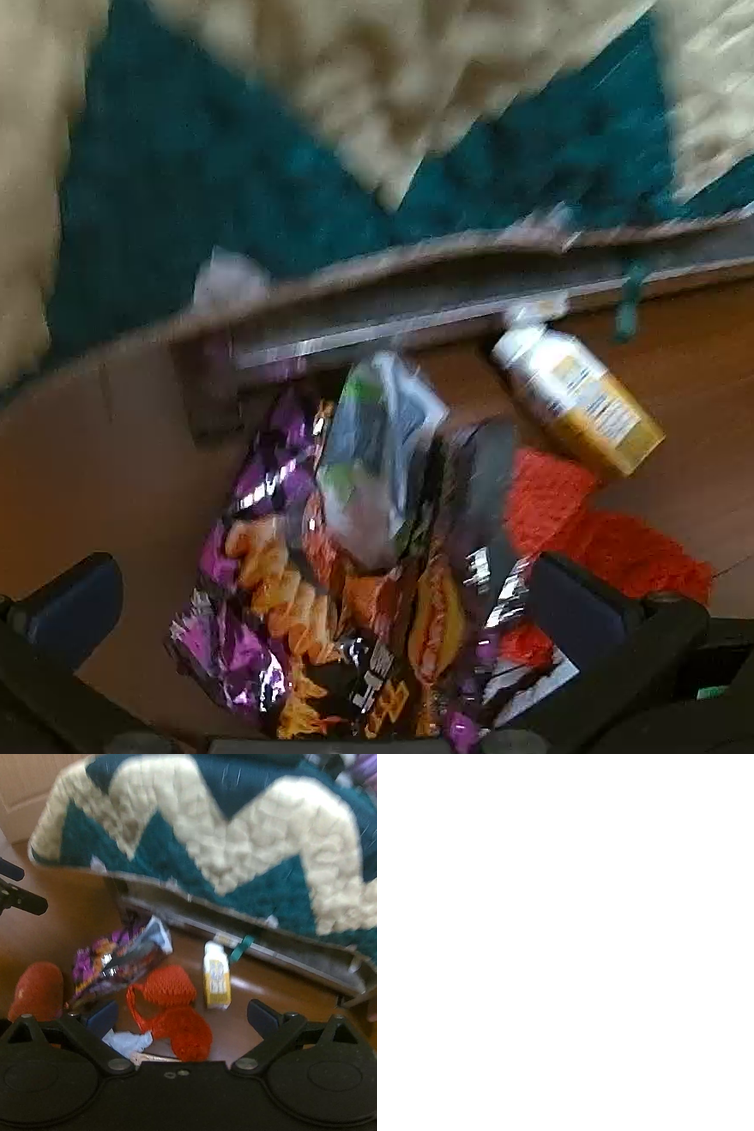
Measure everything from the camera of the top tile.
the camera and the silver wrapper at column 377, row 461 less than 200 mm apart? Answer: No
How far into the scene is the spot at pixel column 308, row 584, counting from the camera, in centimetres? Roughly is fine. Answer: 33 cm
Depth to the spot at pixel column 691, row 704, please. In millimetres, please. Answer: 63 mm
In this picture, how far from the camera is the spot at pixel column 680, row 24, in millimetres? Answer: 156 mm
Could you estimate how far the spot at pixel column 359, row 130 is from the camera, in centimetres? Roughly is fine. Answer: 18 cm
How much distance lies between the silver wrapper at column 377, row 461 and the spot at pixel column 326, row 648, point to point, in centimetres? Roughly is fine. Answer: 10 cm
